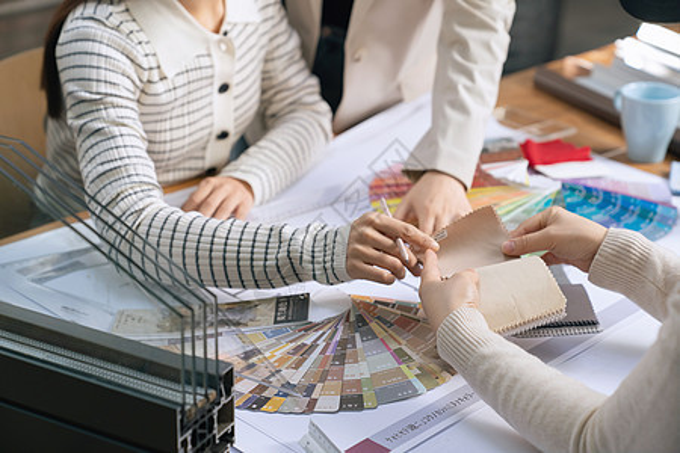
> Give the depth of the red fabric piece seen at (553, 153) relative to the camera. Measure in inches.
about 71 inches
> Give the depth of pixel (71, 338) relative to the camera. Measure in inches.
about 46 inches
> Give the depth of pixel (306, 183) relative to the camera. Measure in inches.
about 69 inches
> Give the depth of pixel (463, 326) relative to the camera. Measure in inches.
about 51 inches
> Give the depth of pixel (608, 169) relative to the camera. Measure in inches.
about 70 inches
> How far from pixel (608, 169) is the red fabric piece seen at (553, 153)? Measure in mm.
about 83 millimeters
